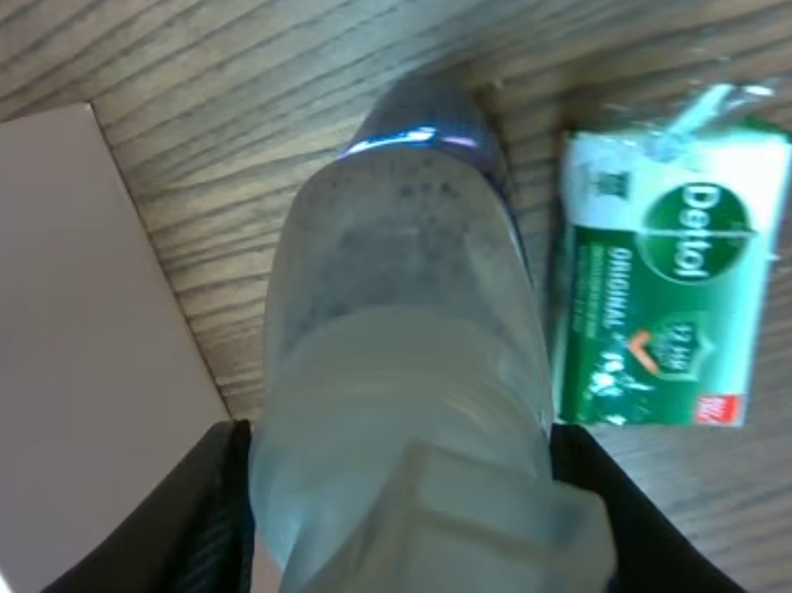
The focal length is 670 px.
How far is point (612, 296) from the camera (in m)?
0.180
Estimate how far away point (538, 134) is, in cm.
19.7
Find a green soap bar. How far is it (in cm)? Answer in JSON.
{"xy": [674, 222], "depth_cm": 17.2}
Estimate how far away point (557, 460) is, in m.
0.083
